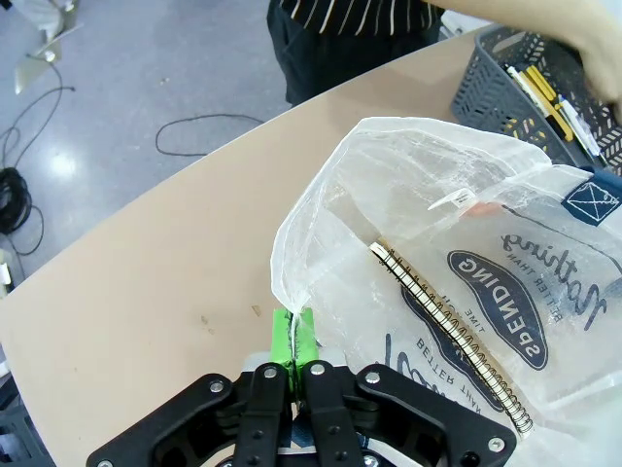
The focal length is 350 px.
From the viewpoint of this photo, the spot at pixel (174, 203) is 0.40 m away.
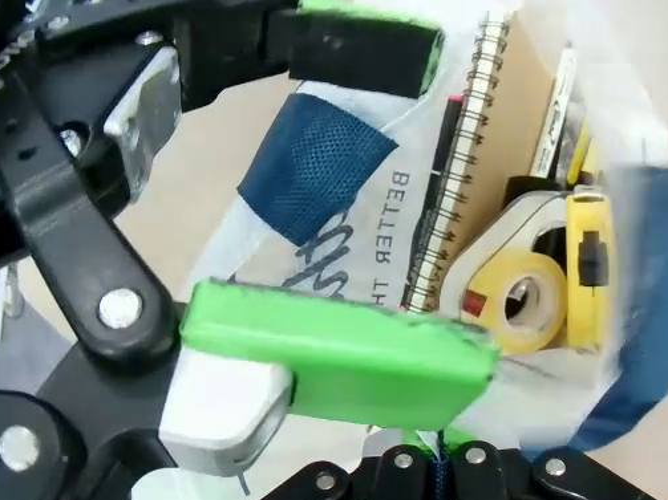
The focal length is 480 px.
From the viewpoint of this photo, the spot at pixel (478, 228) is 0.23 m away.
